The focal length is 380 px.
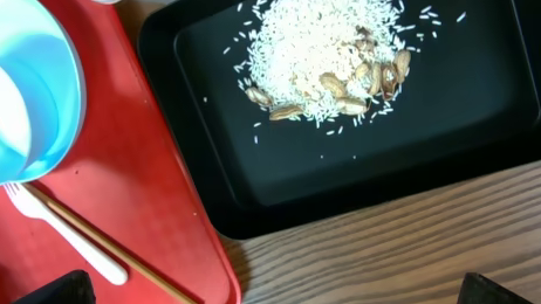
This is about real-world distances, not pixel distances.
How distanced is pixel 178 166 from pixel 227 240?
0.08 metres

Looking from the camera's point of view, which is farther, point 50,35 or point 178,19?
point 50,35

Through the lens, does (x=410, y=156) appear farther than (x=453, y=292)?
No

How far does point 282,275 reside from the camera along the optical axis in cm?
34.6

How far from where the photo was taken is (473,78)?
271 mm

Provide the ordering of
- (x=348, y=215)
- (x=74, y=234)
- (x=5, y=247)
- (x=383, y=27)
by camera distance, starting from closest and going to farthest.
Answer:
(x=383, y=27)
(x=348, y=215)
(x=74, y=234)
(x=5, y=247)

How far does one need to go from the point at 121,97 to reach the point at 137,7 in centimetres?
7.8

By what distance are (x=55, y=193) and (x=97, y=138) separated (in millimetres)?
81

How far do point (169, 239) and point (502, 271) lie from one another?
29.0 centimetres

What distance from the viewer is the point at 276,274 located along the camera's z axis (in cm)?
34.7

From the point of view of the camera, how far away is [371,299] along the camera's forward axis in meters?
0.33

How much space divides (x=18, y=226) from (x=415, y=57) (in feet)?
1.37

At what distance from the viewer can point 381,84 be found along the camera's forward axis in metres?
0.28

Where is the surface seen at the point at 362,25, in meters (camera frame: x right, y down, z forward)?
(0.067, -0.092, 0.274)

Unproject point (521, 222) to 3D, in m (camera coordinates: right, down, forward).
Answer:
(0.195, 0.055, 0.290)

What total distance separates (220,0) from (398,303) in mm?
292

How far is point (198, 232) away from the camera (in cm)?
35.3

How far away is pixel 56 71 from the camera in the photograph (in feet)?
1.12

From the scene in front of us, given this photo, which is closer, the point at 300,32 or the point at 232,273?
the point at 300,32

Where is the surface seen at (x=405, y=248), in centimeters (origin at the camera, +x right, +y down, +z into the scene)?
(11.3, 8.1, 31.5)

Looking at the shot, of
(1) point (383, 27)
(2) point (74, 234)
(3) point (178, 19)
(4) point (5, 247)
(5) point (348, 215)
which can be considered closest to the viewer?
(1) point (383, 27)

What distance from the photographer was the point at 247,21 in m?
0.30

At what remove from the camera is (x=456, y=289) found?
31.4cm
